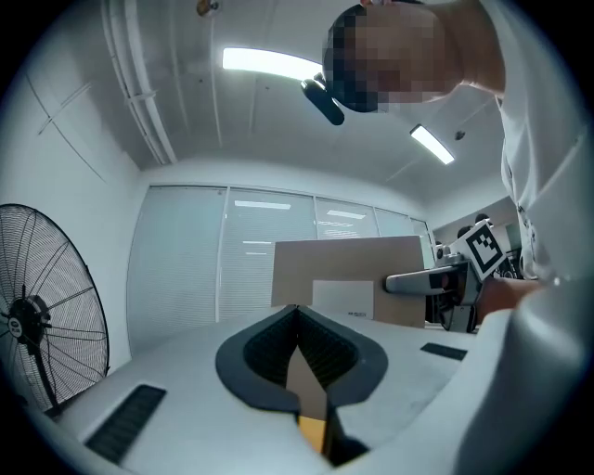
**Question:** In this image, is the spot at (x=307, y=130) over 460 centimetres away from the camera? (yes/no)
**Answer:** no

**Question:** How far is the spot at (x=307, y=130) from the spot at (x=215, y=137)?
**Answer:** 152 centimetres

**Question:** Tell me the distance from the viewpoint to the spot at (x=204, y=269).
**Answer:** 127 centimetres

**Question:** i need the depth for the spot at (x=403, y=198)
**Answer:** 274 centimetres

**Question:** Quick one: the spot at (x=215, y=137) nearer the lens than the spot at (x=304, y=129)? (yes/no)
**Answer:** yes

